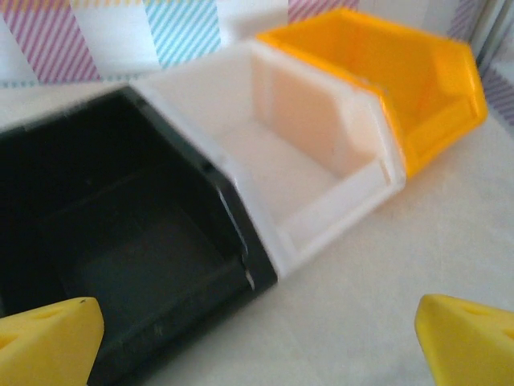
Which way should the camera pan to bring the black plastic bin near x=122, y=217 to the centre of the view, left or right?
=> Left.
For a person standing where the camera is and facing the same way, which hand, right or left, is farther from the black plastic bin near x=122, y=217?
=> Right.
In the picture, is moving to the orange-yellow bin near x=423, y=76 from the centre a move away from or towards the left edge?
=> Away from.
